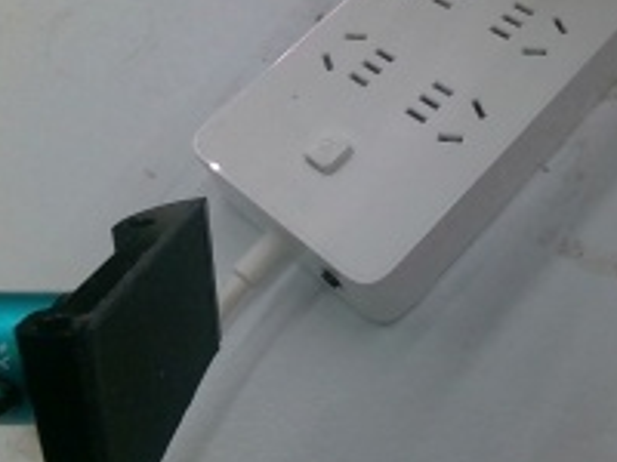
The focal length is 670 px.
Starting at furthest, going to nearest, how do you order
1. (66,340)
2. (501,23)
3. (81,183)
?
(81,183) > (501,23) > (66,340)

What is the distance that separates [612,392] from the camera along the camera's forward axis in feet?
0.586

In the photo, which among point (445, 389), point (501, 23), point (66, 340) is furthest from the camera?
point (501, 23)

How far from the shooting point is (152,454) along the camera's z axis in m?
0.086

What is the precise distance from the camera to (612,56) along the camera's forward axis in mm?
212

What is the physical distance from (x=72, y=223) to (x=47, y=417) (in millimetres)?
197

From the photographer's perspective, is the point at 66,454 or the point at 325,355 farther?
the point at 325,355

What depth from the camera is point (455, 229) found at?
0.198 m

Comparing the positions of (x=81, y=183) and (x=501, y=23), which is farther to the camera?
(x=81, y=183)

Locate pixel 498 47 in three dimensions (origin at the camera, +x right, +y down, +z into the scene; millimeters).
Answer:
(62, -60, 211)

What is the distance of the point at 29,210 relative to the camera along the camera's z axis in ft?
0.887

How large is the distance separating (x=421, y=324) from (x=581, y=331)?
48mm

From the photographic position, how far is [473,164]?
0.633 ft

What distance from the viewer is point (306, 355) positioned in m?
0.209

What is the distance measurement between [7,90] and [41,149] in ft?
0.142

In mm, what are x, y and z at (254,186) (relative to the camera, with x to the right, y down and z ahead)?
(-16, -14, 209)

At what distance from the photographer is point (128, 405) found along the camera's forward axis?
0.265 feet

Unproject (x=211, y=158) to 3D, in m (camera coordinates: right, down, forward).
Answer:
(-0.030, -0.023, 0.219)

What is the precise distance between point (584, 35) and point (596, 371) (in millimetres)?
106

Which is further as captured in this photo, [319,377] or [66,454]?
[319,377]

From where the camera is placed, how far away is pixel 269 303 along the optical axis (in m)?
0.222

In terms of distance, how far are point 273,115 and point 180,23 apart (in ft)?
0.350

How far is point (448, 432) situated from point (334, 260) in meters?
0.059
